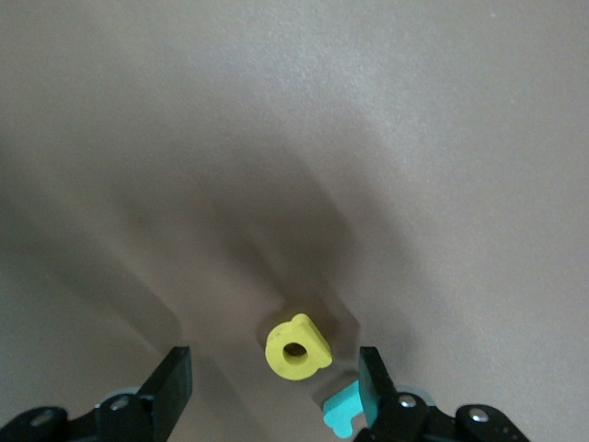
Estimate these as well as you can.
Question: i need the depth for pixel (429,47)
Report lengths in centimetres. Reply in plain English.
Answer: From where the picture was taken, pixel (429,47) is about 12.6 cm away.

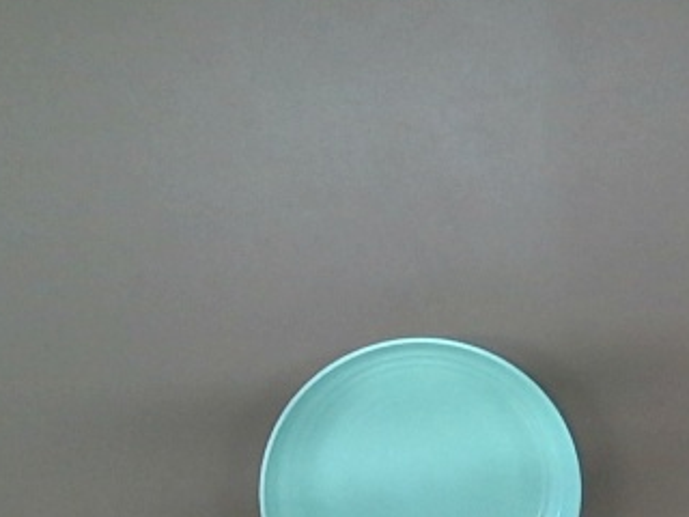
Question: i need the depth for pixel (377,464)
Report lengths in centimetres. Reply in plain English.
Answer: From where the picture was taken, pixel (377,464) is about 52.4 cm away.

